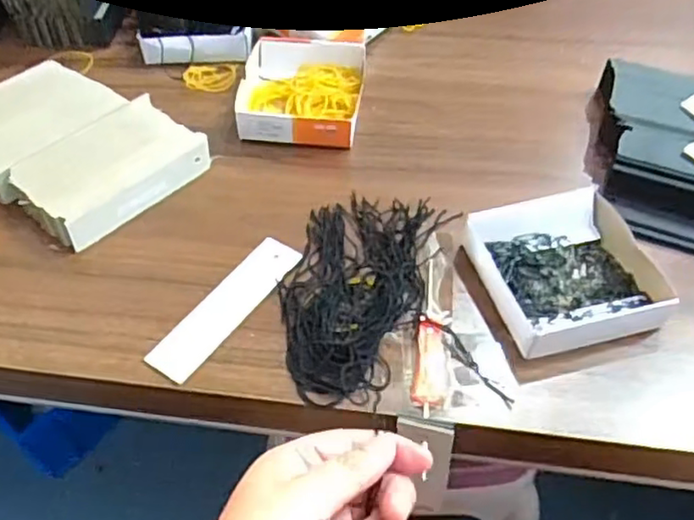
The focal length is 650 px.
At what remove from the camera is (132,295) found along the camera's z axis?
17.50 inches

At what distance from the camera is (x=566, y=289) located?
0.447 m

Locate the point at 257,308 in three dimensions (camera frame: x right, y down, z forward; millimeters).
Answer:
(-60, 33, 431)

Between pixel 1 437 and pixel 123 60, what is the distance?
763mm

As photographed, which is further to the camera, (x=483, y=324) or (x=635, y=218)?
(x=635, y=218)

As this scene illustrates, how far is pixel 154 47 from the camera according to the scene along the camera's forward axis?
595mm

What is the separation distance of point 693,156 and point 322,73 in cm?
30.5

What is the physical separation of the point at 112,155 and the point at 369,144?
21.2cm

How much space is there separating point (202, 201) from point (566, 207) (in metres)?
0.271

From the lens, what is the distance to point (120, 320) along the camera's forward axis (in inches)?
17.00

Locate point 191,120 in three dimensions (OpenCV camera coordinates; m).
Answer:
(-0.138, -0.124, 0.567)

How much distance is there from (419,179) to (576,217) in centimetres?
12.1

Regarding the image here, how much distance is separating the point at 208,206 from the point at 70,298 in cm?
12.2

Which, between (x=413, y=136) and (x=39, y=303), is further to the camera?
(x=413, y=136)

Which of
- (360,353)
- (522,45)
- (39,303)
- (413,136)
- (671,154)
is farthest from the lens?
(522,45)

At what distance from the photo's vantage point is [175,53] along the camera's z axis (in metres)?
0.598

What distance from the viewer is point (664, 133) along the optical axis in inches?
19.95

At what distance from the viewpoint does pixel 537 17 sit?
0.673 metres

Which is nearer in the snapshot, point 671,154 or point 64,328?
point 64,328

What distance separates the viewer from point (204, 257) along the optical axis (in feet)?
1.536

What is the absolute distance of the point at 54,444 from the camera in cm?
108.1

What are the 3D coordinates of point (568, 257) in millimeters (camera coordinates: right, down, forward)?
(154, -2, 465)

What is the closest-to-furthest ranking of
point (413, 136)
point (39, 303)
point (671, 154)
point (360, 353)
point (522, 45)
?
point (360, 353)
point (39, 303)
point (671, 154)
point (413, 136)
point (522, 45)
